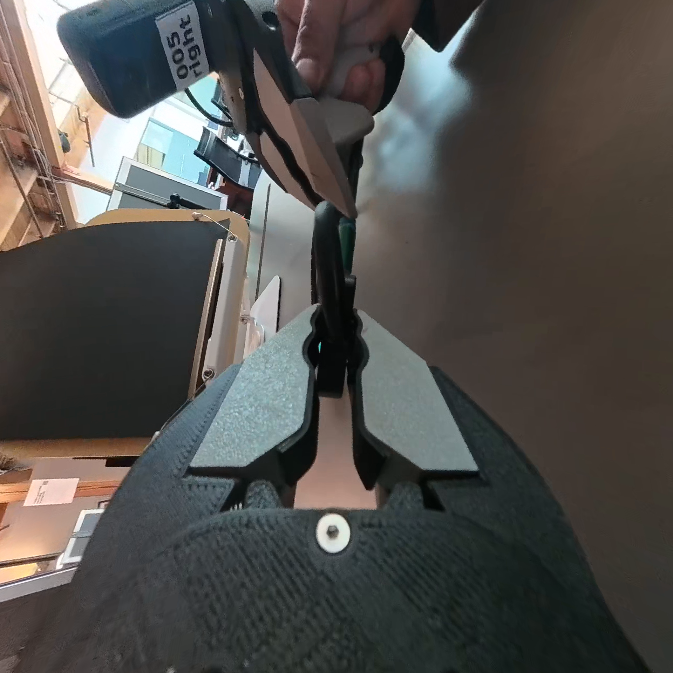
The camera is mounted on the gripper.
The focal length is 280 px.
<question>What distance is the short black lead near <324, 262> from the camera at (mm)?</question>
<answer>104 millimeters</answer>
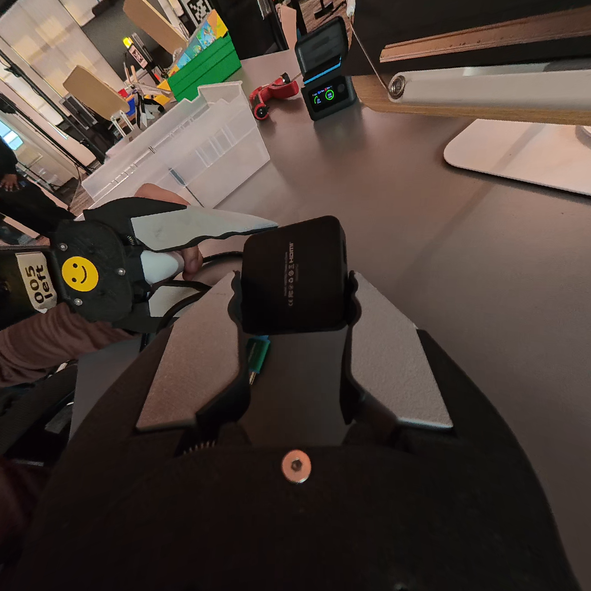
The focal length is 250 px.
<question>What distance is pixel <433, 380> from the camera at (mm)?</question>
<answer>72 millimeters</answer>
